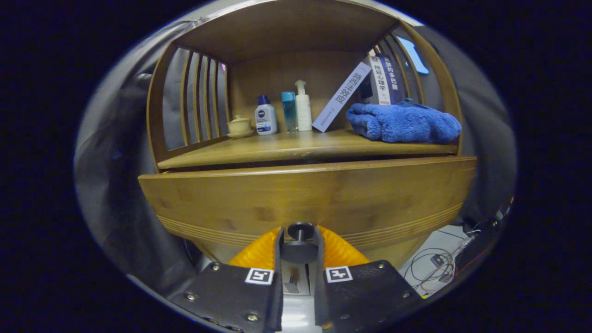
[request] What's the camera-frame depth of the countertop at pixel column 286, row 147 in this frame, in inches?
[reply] About 7.0 in from the camera.
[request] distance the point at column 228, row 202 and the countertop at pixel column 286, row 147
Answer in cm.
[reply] 9.8 cm
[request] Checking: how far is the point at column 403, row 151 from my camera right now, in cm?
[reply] It's about 15.2 cm away.
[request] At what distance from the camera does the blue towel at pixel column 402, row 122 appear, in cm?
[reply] Its depth is about 14.9 cm.
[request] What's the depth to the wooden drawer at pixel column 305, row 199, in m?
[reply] It's roughly 0.138 m from the lens.
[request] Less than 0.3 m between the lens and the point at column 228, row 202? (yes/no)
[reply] yes
